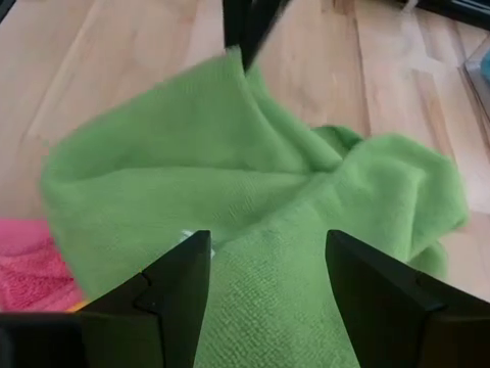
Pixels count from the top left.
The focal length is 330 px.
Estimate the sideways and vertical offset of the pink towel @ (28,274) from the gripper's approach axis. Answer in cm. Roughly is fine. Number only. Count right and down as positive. [-13, 5]
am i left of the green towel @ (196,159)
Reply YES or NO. NO
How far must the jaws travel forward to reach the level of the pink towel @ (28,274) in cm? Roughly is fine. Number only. 6
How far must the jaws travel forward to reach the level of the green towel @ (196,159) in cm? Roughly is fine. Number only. 9
